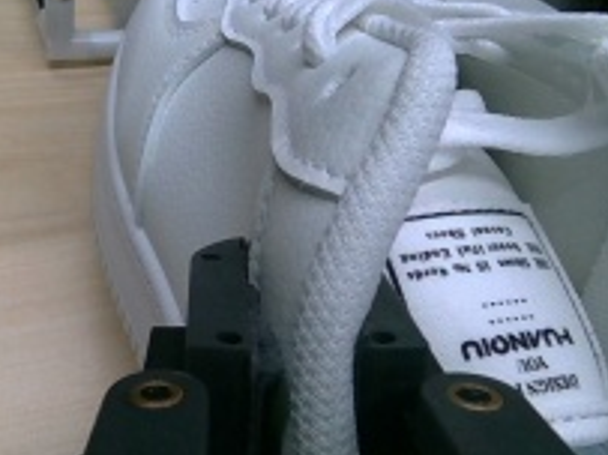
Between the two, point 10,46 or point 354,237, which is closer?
point 354,237

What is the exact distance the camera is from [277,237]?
9.7 cm

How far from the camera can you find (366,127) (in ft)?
0.32

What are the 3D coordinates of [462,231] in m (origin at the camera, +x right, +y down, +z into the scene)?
(0.030, 0.001, 0.129)

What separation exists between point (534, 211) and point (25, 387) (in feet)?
0.45

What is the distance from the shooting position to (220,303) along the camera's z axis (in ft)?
0.29

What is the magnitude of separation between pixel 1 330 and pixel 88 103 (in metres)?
0.11

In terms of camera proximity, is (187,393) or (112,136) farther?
(112,136)

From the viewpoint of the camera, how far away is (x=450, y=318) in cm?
11.3

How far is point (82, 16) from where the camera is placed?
11.57 inches

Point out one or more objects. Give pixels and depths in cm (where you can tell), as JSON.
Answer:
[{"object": "loose lace", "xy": [522, 130]}, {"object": "tongue label", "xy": [501, 312], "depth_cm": 11.7}]

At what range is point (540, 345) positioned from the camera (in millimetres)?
114

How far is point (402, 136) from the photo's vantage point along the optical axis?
92 millimetres

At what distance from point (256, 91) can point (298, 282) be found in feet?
0.24

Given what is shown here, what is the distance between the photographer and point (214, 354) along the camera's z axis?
79 mm

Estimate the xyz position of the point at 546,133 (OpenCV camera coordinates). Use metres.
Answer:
(0.045, -0.017, 0.129)

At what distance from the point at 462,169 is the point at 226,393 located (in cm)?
8.2

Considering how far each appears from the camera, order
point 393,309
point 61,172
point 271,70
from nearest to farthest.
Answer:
point 393,309 < point 271,70 < point 61,172
